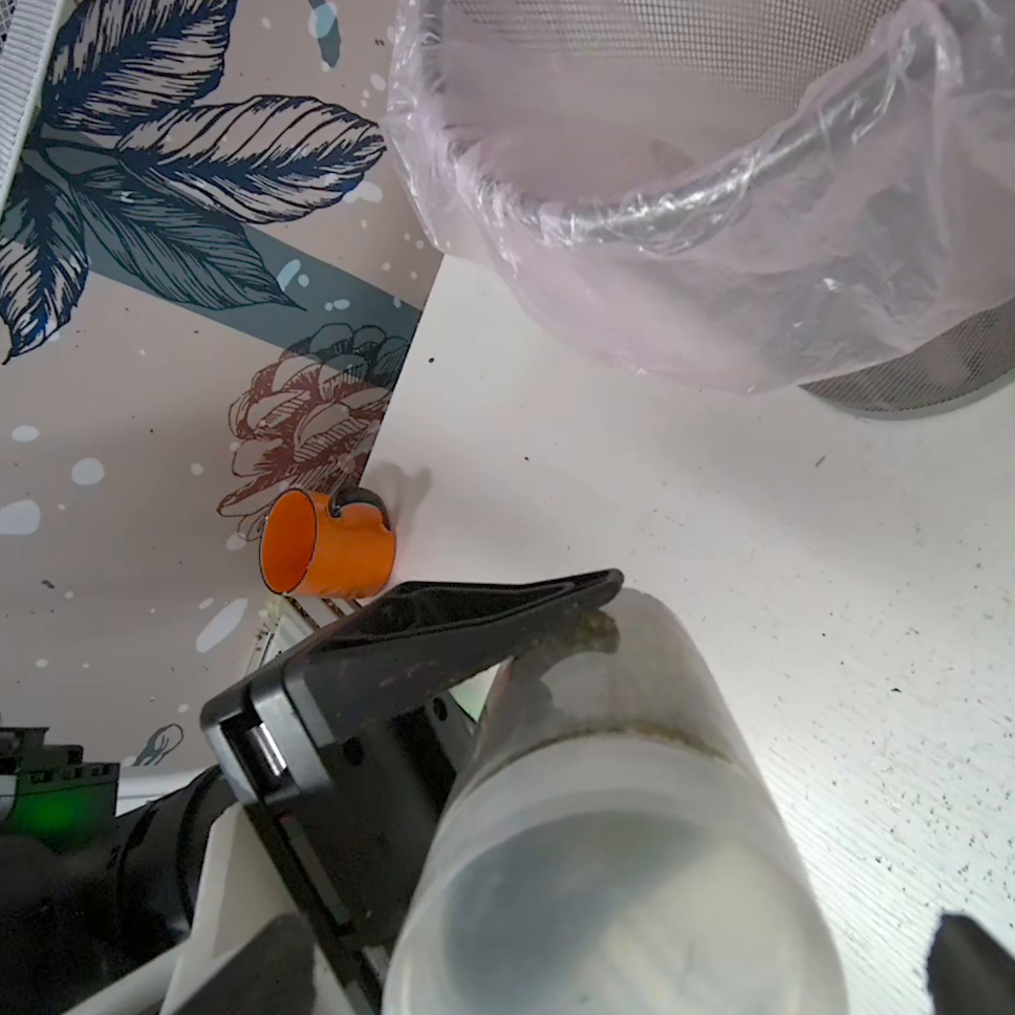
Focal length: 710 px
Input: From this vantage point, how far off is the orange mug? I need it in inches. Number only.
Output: 23.4
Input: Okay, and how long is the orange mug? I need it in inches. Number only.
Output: 4.6
